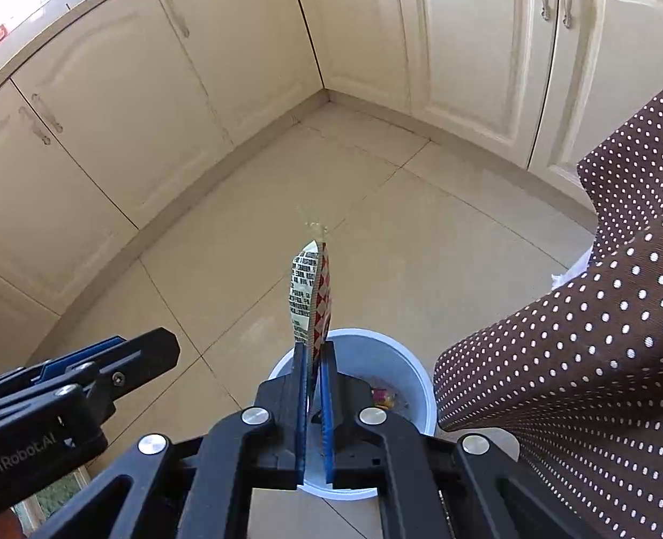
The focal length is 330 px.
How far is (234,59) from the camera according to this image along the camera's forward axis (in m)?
0.830

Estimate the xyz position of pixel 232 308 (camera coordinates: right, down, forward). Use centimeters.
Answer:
(-25.8, 10.1, 83.3)

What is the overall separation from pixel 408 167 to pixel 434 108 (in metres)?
0.203

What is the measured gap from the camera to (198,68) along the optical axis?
77.0 cm

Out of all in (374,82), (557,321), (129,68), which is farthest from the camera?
(374,82)

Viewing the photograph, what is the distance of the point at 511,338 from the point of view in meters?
0.214

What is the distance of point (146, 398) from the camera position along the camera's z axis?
74.1 centimetres

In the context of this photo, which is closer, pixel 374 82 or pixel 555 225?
pixel 555 225

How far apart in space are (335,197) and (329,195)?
0.023m

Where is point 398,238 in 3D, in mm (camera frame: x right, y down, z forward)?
(174, -79, 841)

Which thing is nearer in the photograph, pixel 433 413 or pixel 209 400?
pixel 433 413

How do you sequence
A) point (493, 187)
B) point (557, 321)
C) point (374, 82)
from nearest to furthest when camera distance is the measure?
1. point (557, 321)
2. point (493, 187)
3. point (374, 82)

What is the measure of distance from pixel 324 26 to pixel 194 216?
2.554 ft

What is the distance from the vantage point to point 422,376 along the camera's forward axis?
415 millimetres

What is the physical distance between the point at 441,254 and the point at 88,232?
1.006 metres

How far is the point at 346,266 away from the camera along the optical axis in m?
0.831

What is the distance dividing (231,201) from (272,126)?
32.6cm

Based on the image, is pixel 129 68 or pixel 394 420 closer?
pixel 394 420

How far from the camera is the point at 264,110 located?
1030mm

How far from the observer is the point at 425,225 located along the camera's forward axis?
33.28 inches

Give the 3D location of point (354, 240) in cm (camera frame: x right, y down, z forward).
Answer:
(6.1, -7.5, 86.4)

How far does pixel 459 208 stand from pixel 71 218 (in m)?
1.108

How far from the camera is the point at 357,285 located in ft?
2.618
